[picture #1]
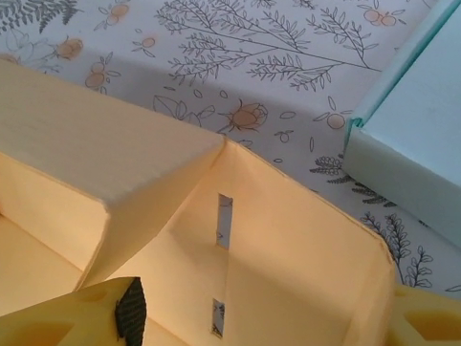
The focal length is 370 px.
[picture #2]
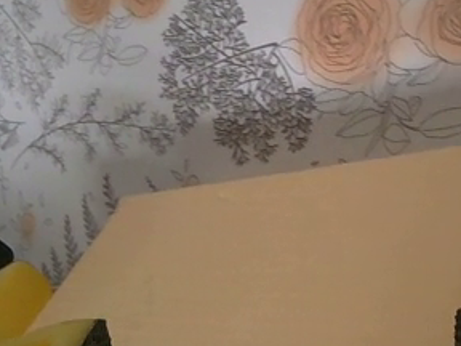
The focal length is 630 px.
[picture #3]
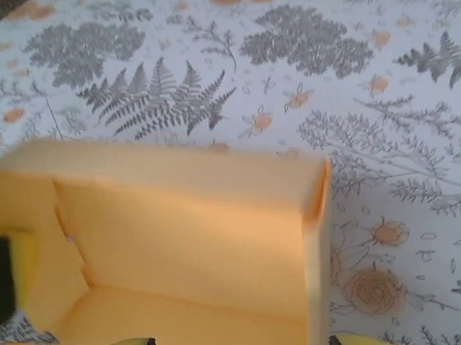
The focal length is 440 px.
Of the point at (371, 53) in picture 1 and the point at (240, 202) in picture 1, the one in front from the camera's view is the point at (240, 202) in picture 1.
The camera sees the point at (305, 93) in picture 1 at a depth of 20.5 cm.
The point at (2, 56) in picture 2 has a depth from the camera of 35.8 cm.
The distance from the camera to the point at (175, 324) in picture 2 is 16.1 cm.
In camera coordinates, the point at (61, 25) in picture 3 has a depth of 51.5 cm.
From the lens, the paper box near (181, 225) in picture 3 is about 19.7 cm away.
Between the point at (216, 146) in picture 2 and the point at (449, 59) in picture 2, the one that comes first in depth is the point at (449, 59) in picture 2.
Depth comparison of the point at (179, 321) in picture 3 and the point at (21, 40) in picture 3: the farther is the point at (21, 40) in picture 3.
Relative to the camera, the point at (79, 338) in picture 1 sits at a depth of 6.5 cm.
